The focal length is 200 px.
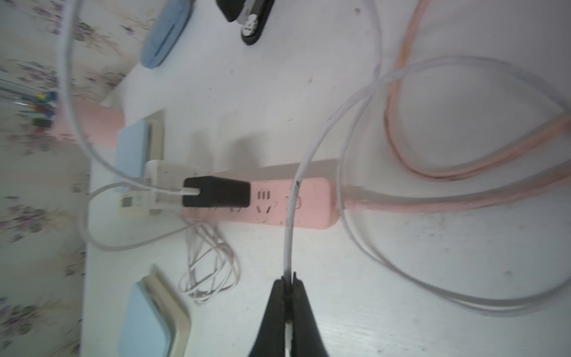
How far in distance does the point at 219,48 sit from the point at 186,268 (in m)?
0.341

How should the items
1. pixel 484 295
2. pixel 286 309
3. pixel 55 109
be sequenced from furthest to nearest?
pixel 55 109 > pixel 484 295 > pixel 286 309

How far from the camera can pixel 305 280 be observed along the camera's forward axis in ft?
0.699

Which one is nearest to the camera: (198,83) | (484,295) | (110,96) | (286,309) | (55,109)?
(286,309)

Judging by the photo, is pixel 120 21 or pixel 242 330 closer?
pixel 242 330

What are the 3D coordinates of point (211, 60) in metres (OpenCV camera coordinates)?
(-0.129, -0.184, 0.338)

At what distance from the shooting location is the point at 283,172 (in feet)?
0.788

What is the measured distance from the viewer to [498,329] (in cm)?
13.6

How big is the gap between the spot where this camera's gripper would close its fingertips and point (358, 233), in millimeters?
115

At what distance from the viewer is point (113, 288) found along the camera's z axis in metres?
0.459

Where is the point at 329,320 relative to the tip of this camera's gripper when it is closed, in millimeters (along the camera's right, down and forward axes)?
(41, 81, 101)

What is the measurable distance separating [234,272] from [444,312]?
0.220 meters

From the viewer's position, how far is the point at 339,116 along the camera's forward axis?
0.203 m

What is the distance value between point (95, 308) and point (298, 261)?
0.606 m

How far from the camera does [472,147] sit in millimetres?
151

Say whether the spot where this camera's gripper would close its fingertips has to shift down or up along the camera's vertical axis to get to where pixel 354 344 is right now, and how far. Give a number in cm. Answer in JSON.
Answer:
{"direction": "down", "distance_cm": 9.2}

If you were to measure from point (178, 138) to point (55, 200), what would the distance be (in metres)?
0.549

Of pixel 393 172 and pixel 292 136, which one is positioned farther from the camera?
pixel 292 136

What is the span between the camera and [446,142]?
0.160m

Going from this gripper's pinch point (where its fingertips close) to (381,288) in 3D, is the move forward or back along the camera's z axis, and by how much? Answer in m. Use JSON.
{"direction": "forward", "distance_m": 0.080}

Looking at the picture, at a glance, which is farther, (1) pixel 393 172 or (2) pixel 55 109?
(2) pixel 55 109

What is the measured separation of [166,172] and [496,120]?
1.033ft

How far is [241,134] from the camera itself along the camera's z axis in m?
0.284

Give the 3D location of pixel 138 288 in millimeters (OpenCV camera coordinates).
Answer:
(-246, 171, 329)

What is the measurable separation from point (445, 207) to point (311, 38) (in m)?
0.215

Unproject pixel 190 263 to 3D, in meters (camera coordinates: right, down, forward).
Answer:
(-0.153, 0.126, 0.314)

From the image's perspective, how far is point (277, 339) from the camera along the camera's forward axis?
6.2 centimetres
